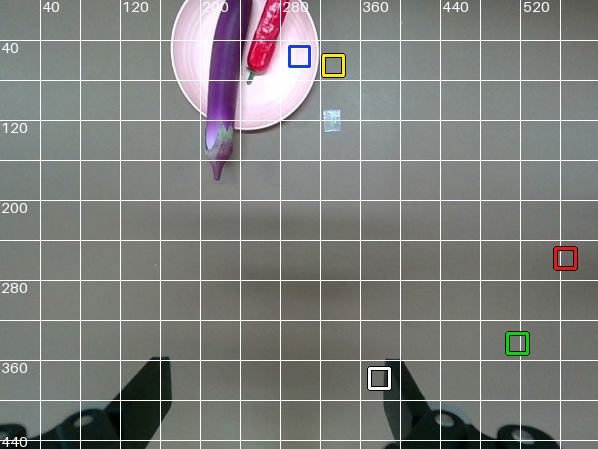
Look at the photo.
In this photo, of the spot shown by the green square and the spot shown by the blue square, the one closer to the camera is the spot shown by the blue square.
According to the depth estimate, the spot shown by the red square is five hundred forty-six millimetres from the camera.
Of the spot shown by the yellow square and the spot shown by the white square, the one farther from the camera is the spot shown by the white square.
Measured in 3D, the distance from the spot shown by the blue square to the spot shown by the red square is four hundred ninety-six millimetres.
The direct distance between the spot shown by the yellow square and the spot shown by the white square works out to four hundred eighty-eight millimetres.
